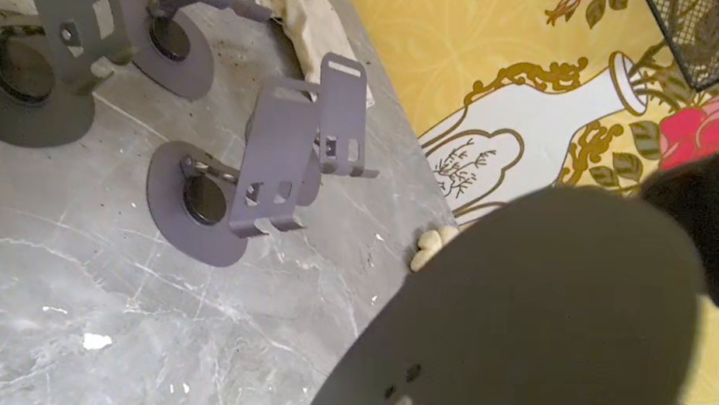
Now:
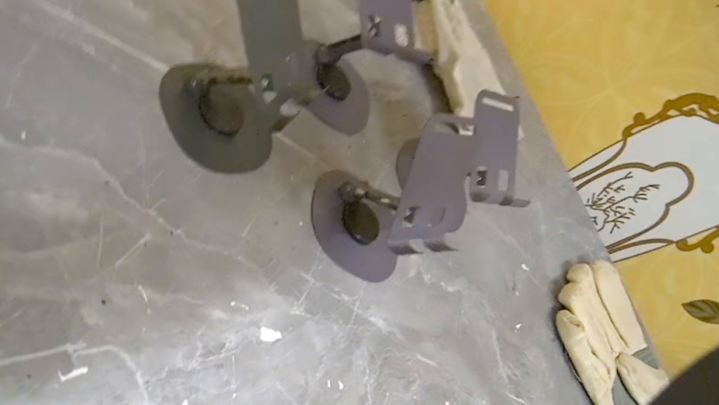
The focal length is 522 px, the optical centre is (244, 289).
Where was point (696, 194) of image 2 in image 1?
[526, 159]
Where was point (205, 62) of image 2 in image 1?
[0, 8]
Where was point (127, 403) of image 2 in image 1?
out of view
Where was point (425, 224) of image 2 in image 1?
[272, 201]
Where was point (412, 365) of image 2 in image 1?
[266, 354]
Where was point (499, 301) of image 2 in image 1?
[355, 274]
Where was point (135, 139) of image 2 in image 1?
out of view
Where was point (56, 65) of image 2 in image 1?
out of view
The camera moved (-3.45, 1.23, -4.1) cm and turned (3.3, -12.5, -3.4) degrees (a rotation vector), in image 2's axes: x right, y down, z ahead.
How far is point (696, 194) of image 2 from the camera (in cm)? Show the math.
In image 1: (526, 159)
Lens distortion: small, but non-square pixels can throw off triangulation
Depth ~ 57.8 cm
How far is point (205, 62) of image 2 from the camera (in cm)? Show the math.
In image 1: (0, 8)
Lens distortion: small, but non-square pixels can throw off triangulation
Depth ~ 37.2 cm
